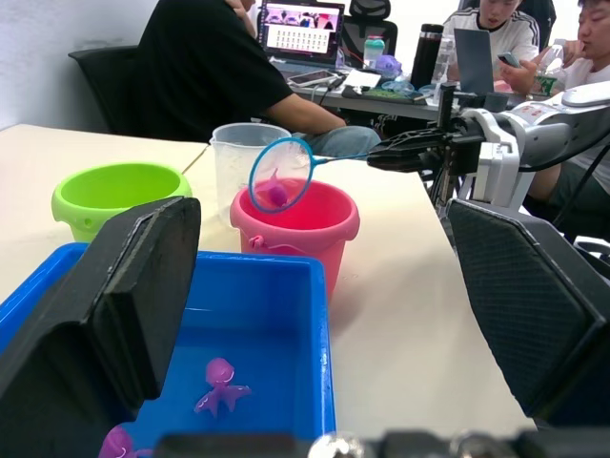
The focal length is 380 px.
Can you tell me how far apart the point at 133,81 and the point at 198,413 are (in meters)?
0.895

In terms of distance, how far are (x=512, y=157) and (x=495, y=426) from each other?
7.60 inches

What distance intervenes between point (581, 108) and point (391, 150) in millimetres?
183

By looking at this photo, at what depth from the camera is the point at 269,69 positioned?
90.0 cm

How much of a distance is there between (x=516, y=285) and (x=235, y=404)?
20.3 cm

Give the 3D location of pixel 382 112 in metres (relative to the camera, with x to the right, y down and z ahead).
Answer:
(0.228, -0.344, 1.087)

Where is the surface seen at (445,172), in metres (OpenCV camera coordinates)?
(0.124, -0.051, 0.327)

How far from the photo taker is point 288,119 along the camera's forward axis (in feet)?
3.085

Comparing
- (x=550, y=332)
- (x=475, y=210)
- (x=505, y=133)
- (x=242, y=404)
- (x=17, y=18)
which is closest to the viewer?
(x=550, y=332)

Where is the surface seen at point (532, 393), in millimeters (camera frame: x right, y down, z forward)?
(42, 30, 67)

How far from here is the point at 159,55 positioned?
0.867 meters

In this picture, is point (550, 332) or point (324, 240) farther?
point (324, 240)

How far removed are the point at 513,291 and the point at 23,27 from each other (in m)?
0.964

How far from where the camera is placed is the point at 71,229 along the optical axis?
0.976ft

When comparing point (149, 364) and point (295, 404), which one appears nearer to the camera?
point (149, 364)

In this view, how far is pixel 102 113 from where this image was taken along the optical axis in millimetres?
841

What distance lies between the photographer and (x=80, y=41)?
858 mm

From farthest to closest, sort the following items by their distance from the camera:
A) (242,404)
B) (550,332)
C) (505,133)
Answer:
(505,133) > (242,404) > (550,332)

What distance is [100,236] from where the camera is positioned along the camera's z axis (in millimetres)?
67

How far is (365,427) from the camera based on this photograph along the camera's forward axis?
9.28 inches

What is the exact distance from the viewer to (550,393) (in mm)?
64

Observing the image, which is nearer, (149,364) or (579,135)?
(149,364)

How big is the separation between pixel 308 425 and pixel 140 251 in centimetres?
14.7
